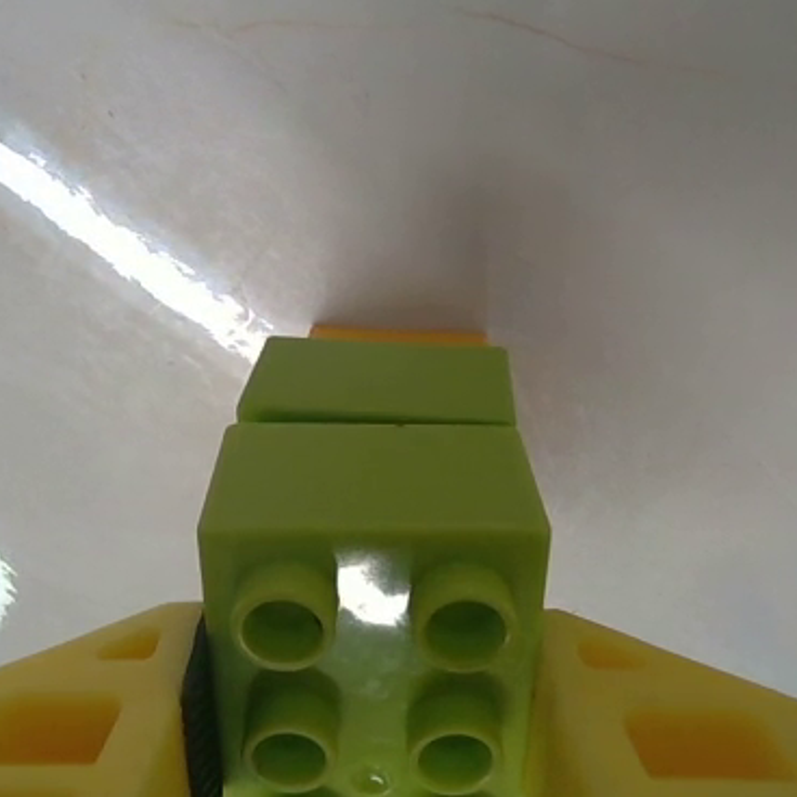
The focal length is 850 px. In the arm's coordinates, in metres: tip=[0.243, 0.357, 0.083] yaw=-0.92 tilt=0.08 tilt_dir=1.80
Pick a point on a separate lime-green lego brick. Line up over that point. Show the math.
Separate lime-green lego brick: pixel (373, 557)
Going straight down, the gripper lands at: (369, 646)
Gap right in the image ≈ 0.000 m
Gap up in the image ≈ 0.020 m
Image right, in the arm's axes = (cos(yaw), sin(yaw)) = (cos(-0.92), sin(-0.92)) = (0.606, -0.796)
Image up, in the arm's axes = (-sin(yaw), cos(yaw)) = (0.796, 0.606)
Move = gap right × image right + gap up × image up = 0.000 × (0.606, -0.796) + 0.020 × (0.796, 0.606) = (0.016, 0.012) m
New position = tip + move = (0.243, 0.357) + (0.016, 0.012) = (0.259, 0.369) m
Distance to move = √(0.016² + 0.012²) = 0.02000 m
Lined up before moving (within 0.02 m)? 0.02000 ≥ 0.02, so no
